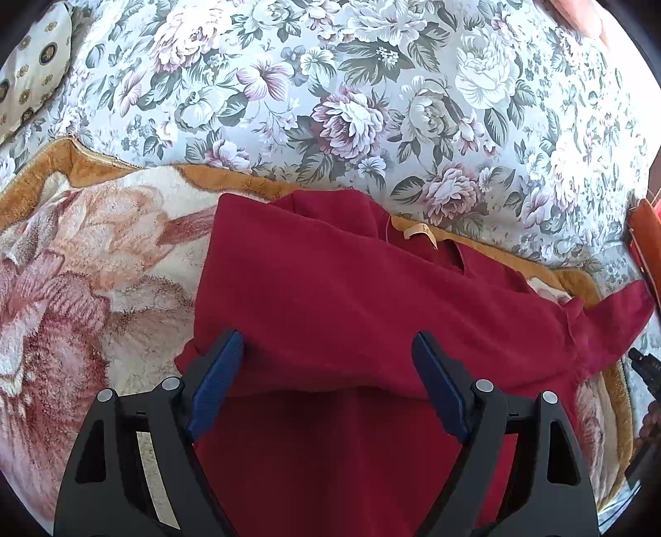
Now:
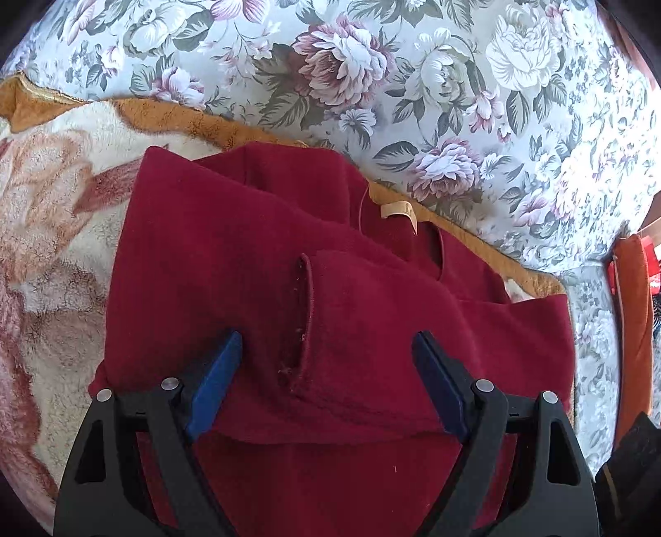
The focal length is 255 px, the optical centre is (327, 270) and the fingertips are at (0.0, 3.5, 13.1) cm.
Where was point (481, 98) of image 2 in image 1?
[462, 124]
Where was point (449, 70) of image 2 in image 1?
[430, 109]
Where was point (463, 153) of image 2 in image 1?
[461, 174]
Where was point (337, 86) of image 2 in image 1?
[351, 142]
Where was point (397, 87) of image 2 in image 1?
[395, 134]
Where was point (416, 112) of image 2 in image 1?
[414, 150]
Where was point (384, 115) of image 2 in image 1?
[390, 158]
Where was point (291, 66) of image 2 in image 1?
[314, 132]
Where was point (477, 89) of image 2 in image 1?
[457, 118]
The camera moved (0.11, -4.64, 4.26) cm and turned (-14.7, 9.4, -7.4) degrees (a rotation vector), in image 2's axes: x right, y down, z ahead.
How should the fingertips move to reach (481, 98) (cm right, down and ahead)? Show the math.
In image 1: (462, 124)
Lens distortion: too large to triangulate
Depth: about 17.2 cm
Right of the camera: about 15.1 cm
Down from the camera: about -16.9 cm
Offset = (right, down, depth) - fingertips = (15.1, -16.9, 17.2) - (0.0, 3.5, 13.1) = (15.1, -20.4, 4.1) cm
Between the fingers? no
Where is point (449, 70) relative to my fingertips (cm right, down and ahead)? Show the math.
In image 1: (430, 109)
Lens distortion: too large to triangulate
Depth: about 15.6 cm
Right of the camera: about 11.0 cm
Down from the camera: about -18.1 cm
Offset = (right, down, depth) - fingertips = (11.0, -18.1, 15.6) - (0.0, 3.5, 13.1) = (11.0, -21.6, 2.5) cm
Between the fingers? no
